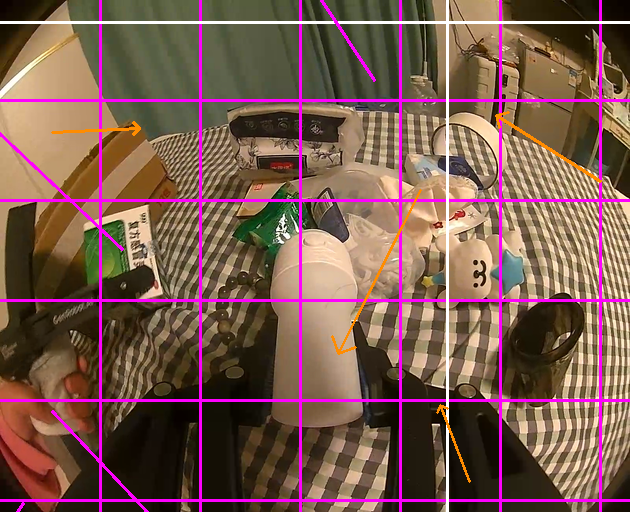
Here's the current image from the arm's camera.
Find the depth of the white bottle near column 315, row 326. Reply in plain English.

The estimated depth of the white bottle near column 315, row 326 from the camera is 9.4cm.

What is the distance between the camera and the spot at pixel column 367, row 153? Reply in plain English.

Judging by eye, the spot at pixel column 367, row 153 is 27.2cm from the camera.

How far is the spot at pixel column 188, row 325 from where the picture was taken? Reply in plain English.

The distance from the camera to the spot at pixel column 188, row 325 is 19.7cm.

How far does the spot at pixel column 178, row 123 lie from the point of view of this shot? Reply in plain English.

The camera is separated from the spot at pixel column 178, row 123 by 72.6cm.

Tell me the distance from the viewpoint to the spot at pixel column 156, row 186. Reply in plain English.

From where the picture was taken, the spot at pixel column 156, row 186 is about 29.0cm away.

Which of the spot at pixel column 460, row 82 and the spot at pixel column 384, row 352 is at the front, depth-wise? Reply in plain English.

When the spot at pixel column 460, row 82 and the spot at pixel column 384, row 352 are compared by distance to the camera, the closer is the spot at pixel column 384, row 352.

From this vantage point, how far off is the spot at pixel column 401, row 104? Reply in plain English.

Measured from the camera, the spot at pixel column 401, row 104 is 110.8cm away.

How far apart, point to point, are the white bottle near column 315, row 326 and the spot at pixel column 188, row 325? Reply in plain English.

From the white bottle near column 315, row 326 to the spot at pixel column 188, row 325 it is 16.1cm.

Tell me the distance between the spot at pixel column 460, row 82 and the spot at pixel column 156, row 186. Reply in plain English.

The Euclidean distance from the spot at pixel column 460, row 82 to the spot at pixel column 156, row 186 measures 182.6cm.

